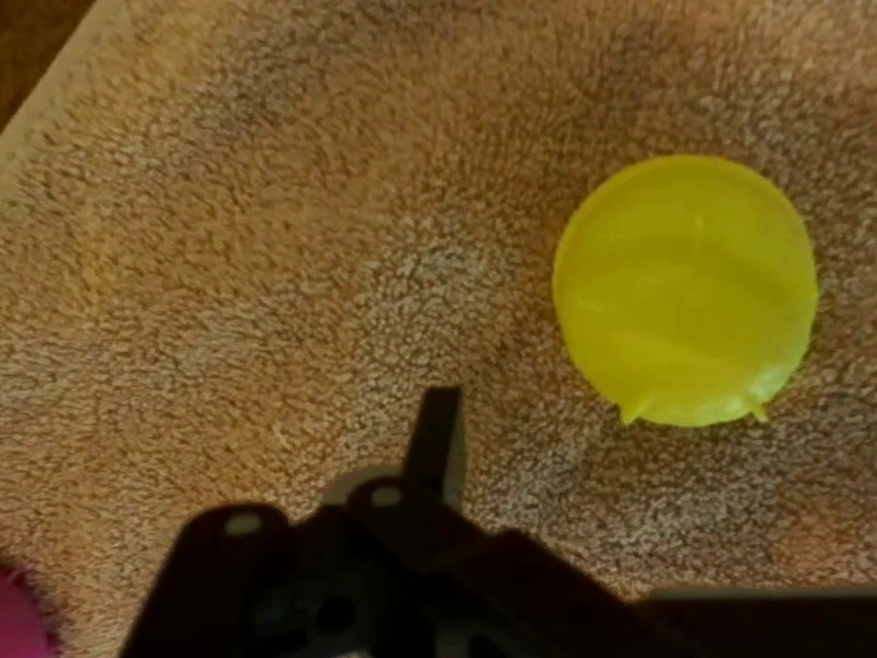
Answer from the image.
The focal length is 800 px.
[INFO] required jaw opening for the round yellow cup: 5.9 centimeters.
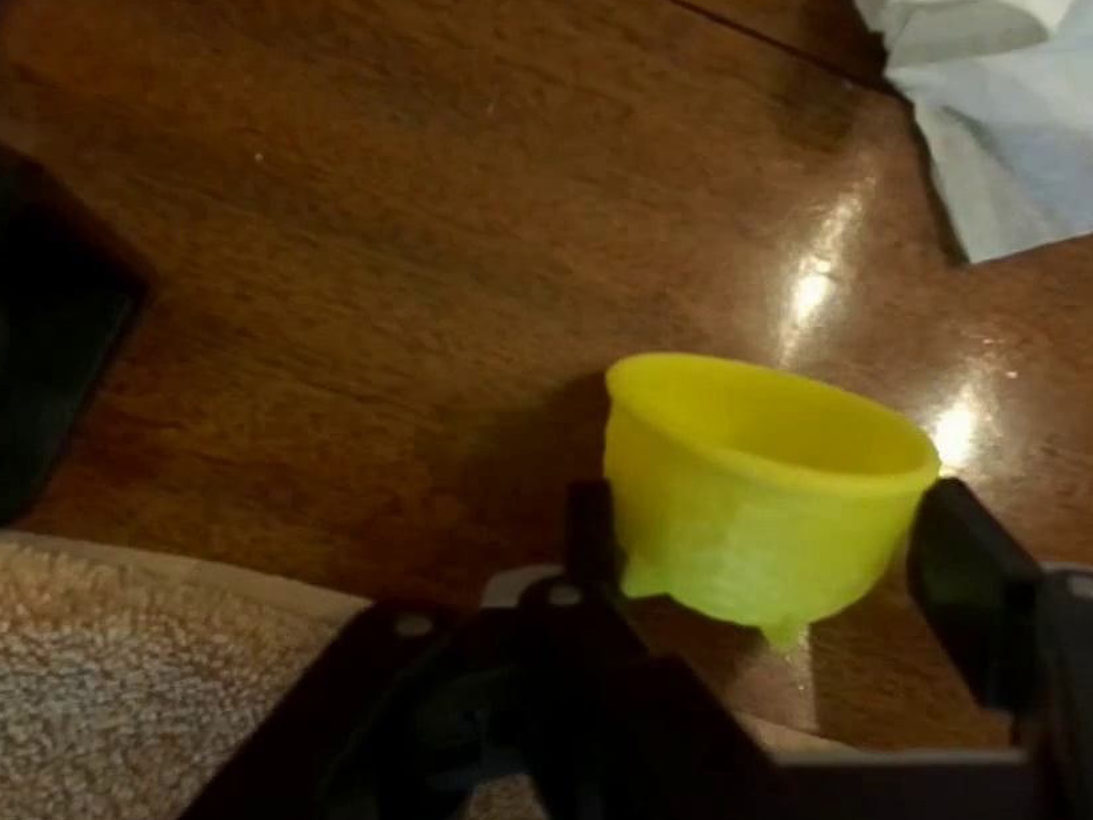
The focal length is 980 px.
[INFO] required jaw opening for the small yellow cup: 4.9 centimeters.
